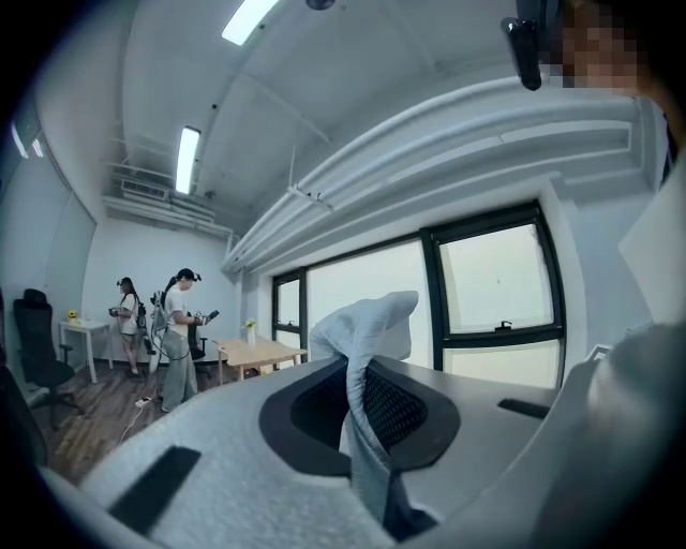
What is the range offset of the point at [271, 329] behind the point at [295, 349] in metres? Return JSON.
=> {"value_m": 0.91}
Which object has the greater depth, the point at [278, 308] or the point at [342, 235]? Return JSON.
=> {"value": "point at [278, 308]"}
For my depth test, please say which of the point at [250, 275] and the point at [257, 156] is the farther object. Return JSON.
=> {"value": "point at [250, 275]"}
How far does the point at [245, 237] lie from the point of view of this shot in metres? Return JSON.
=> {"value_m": 1.71}
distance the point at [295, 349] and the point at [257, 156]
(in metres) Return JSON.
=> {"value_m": 2.65}
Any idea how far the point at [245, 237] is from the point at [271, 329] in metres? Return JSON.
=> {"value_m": 1.64}
